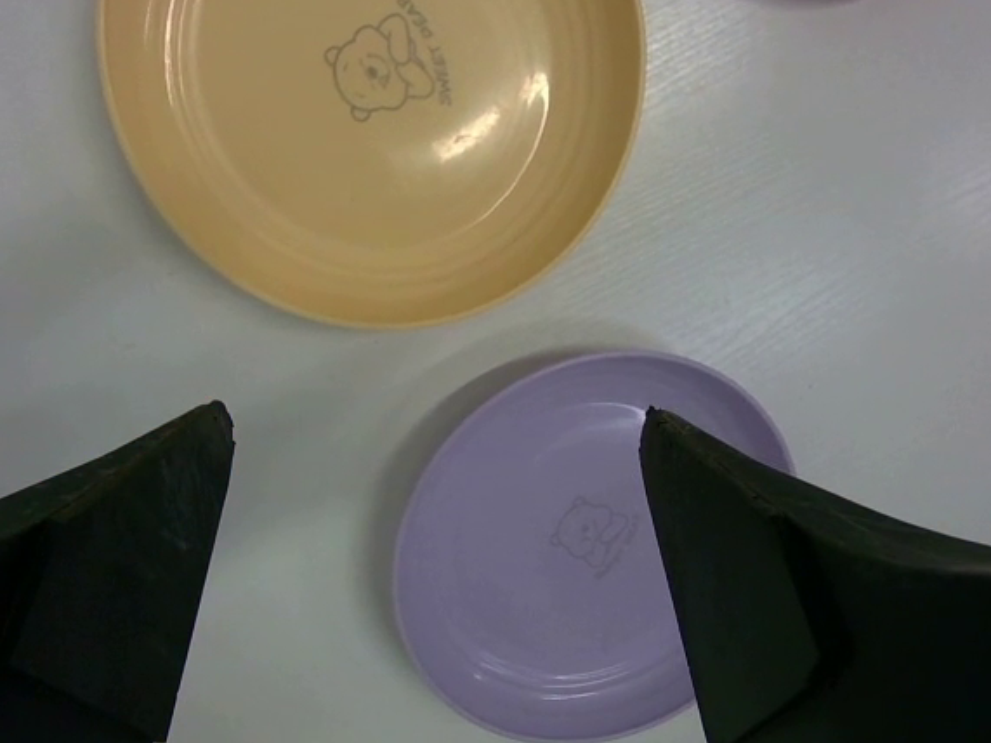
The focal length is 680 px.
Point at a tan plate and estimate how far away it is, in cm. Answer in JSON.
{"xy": [379, 118], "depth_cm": 27.0}
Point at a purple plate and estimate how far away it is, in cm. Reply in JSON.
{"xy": [537, 618], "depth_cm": 33.4}
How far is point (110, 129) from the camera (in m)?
0.26
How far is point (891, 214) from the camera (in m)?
0.33
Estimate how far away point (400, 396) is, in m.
0.30
